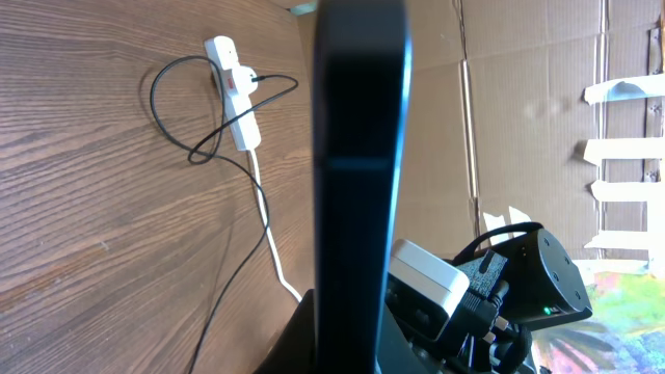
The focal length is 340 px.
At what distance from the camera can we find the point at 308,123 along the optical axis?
984mm

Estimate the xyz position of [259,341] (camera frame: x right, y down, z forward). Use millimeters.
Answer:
(-146, 302, 661)

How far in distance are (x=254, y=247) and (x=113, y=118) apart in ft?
1.148

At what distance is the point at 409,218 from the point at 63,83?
0.889 m

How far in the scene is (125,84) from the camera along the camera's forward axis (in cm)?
43.3

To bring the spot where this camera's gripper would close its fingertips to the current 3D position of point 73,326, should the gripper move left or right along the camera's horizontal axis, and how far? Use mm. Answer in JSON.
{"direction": "left", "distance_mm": 271}

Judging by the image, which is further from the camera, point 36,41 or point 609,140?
point 609,140

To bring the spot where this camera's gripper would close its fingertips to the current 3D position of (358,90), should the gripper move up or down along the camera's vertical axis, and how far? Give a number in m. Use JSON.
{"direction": "up", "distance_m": 0.045}

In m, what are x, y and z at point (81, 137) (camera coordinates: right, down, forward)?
(-0.283, -0.056, 0.375)

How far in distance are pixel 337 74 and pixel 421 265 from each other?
15.2 centimetres

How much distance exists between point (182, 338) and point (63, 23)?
0.422 m

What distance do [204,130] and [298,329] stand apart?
555 mm

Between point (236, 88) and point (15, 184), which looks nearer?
point (15, 184)

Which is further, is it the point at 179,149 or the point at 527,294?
the point at 179,149

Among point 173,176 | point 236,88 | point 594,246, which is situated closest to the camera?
point 173,176

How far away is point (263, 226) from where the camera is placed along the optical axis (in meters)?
0.711

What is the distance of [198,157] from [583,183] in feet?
3.086

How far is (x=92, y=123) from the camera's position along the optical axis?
1.277 feet

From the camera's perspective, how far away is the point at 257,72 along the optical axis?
0.745 metres

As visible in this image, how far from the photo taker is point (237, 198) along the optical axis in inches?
25.09

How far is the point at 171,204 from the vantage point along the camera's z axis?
19.23 inches

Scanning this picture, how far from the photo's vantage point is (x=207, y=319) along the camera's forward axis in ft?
1.748

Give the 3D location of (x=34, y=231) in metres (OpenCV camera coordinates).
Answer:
(-0.291, 0.043, 0.326)

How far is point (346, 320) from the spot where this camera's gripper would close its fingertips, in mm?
43

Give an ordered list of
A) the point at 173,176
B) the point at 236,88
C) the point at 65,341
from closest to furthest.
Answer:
the point at 65,341 → the point at 173,176 → the point at 236,88

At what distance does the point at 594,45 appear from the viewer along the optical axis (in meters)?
0.799

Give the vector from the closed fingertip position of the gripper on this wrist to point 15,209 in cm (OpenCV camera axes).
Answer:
(-29.7, -1.3, 21.8)
